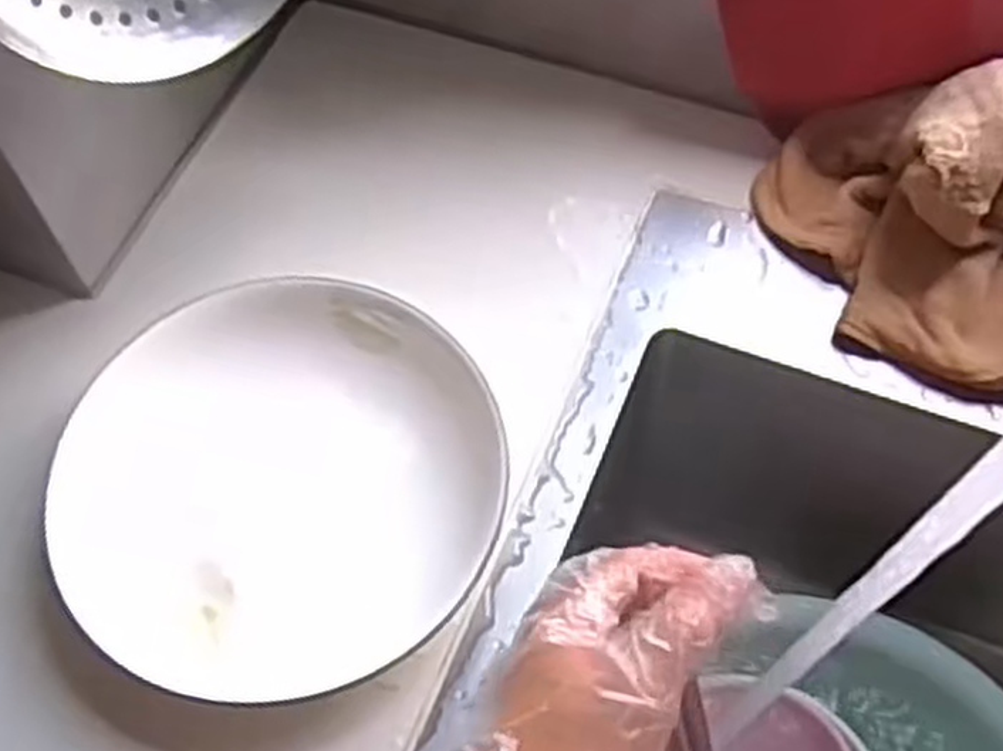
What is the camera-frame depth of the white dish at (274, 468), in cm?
46.8
